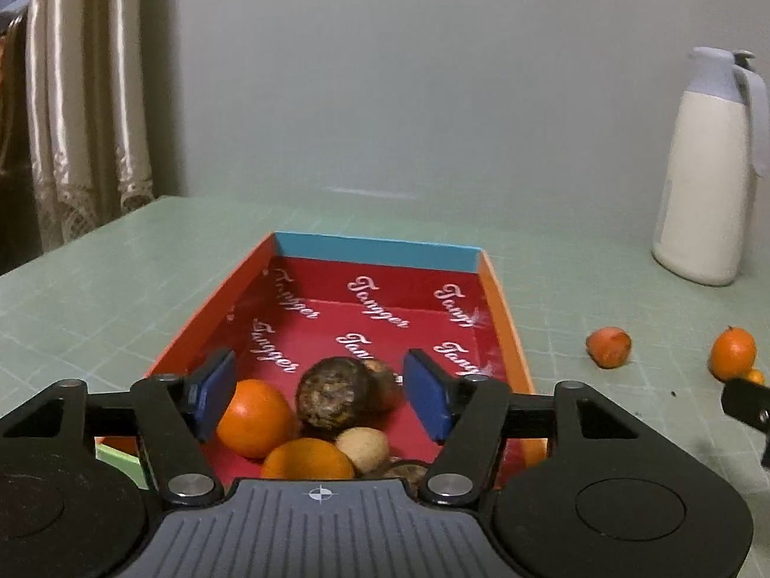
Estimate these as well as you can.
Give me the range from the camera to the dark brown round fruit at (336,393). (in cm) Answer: I'd say 21.0 cm.
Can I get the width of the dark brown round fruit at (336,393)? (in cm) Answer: I'd put it at 4.1 cm.
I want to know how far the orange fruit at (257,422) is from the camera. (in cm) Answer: It's 19.1 cm away.
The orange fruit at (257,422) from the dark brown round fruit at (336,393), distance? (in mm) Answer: Roughly 43 mm.
